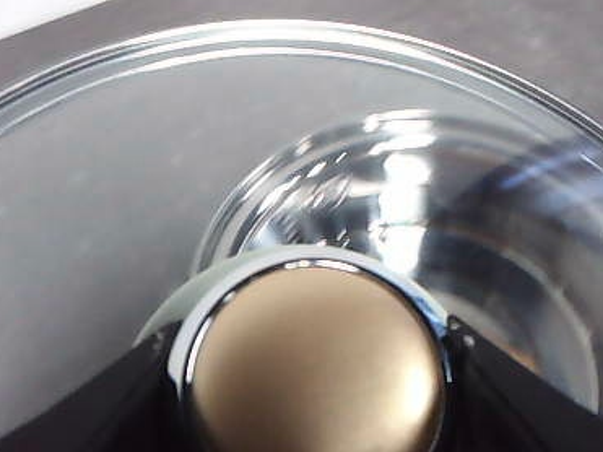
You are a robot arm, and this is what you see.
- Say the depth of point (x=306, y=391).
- 10.7 centimeters
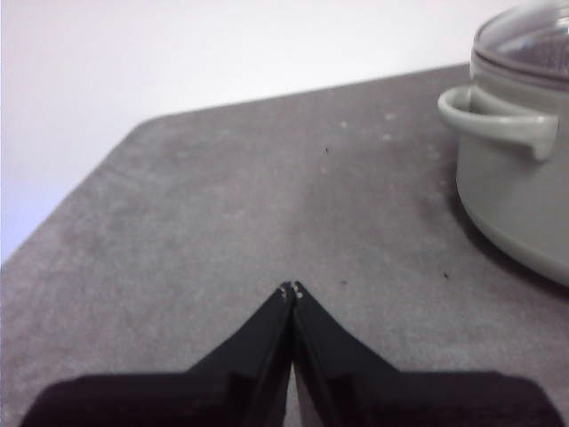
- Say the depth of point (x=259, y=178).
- 48.3 centimeters
